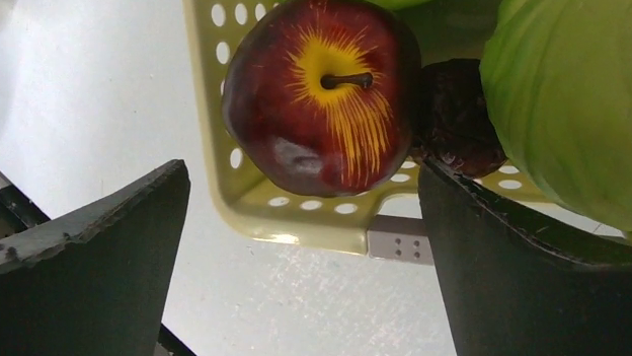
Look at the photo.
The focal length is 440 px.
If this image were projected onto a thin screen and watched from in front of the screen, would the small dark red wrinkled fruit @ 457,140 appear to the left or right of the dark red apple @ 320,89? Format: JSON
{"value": "right"}
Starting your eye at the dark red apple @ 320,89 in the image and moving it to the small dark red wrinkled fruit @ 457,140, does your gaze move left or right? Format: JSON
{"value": "right"}
